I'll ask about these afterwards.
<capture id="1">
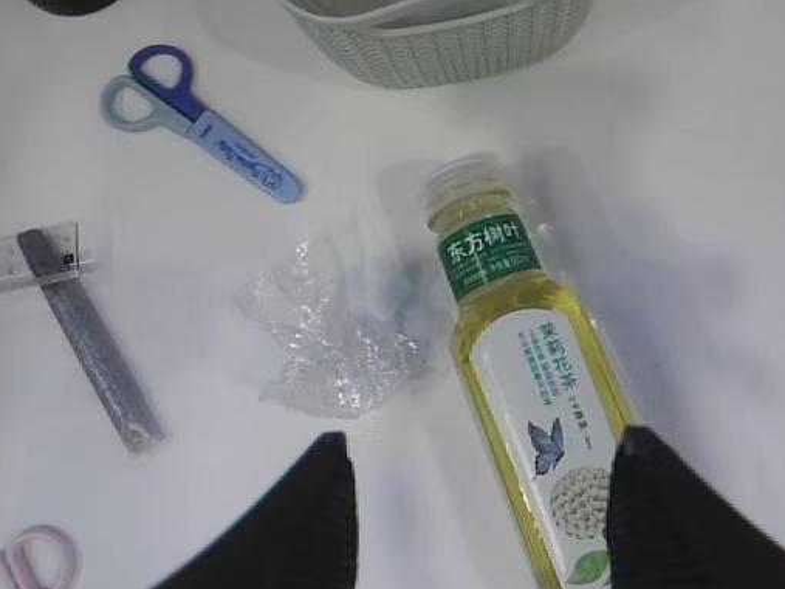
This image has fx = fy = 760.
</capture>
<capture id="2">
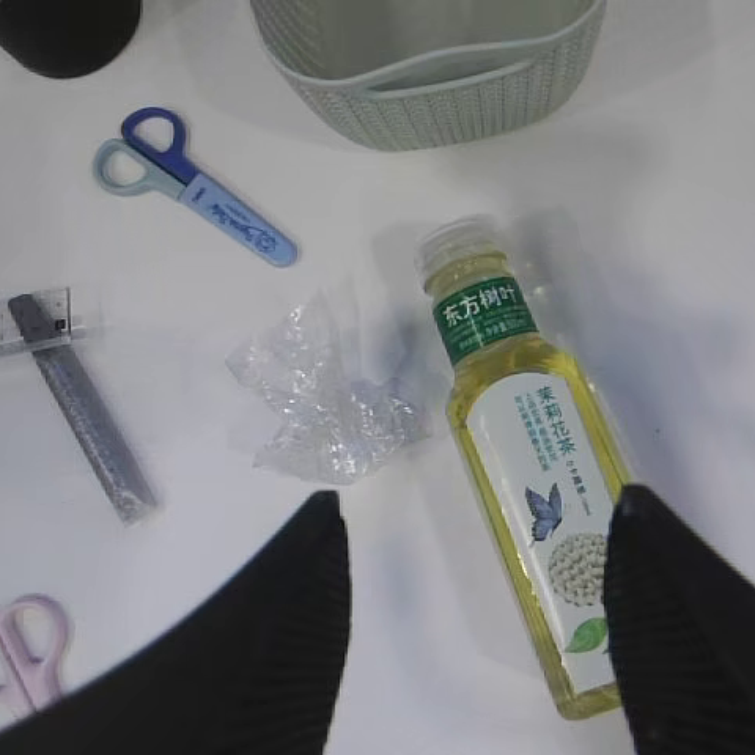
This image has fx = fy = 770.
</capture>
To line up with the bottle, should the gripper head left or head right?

right

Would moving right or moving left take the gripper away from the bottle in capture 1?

left

